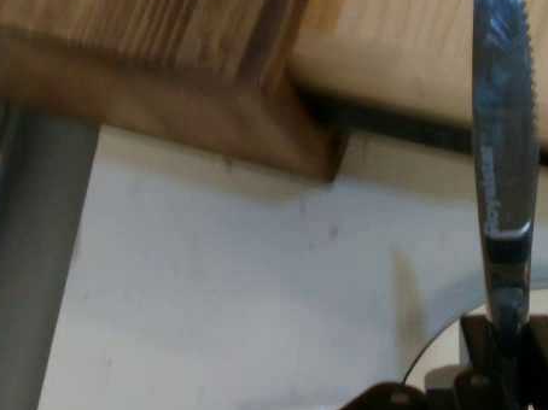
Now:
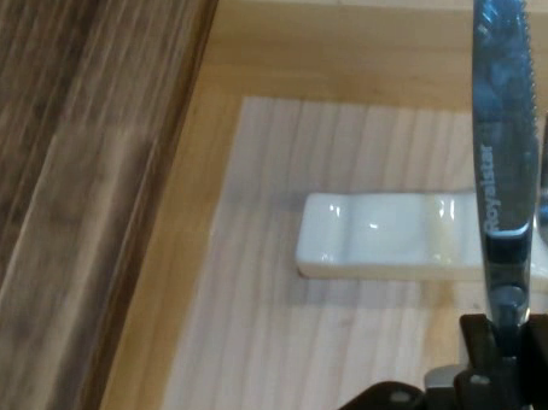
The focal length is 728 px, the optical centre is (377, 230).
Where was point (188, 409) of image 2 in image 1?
[367, 2]
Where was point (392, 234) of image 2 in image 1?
out of view
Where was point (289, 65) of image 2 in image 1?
out of view
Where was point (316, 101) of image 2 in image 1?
out of view
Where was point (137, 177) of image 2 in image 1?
out of view
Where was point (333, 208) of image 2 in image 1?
out of view
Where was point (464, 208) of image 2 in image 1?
out of view
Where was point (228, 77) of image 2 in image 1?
out of view
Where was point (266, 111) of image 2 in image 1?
out of view
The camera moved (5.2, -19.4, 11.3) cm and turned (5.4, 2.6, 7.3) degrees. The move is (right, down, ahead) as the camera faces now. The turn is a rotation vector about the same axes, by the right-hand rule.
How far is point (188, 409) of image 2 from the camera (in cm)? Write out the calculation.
Same point in image 1: (367, 2)
Lens distortion: small
Without the rotation = (367, 2) rotated by (-5.4, -2.6, -7.3) degrees = (311, 80)
Disparity in y = 80 − 409 = -329 px
Pixels from centre = 80 − 230 = -150 px
Depth = (focal length × move down − pixels from centre × move ahead) ÷ disparity = (728 × (-19.4) − (-150) × 11.3) ÷ (-329) = (-14123.2 − (-1695)) ÷ (-329) = -12428.2 ÷ (-329) = 37.8 cm
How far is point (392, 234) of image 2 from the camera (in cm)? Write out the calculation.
Same point in image 1: out of view, so can't triangulate
Depth ≈ 37.7 cm
